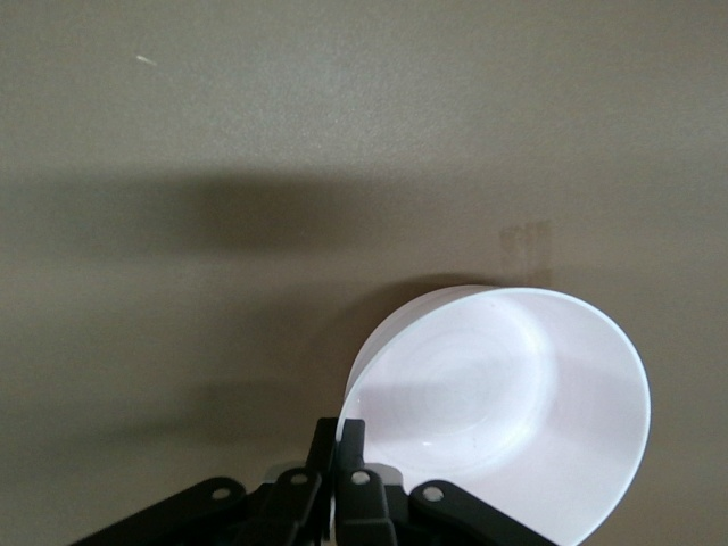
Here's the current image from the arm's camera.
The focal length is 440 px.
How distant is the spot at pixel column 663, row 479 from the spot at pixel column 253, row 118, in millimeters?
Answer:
266 millimeters.
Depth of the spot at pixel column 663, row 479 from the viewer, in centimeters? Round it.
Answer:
23 centimeters.
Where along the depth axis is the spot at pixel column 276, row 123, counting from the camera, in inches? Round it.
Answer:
6 inches.
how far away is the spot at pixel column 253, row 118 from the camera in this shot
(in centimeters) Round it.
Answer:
16 centimeters.
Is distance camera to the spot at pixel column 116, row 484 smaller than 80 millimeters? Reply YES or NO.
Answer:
NO.
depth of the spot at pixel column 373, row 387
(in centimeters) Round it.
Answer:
19 centimeters.
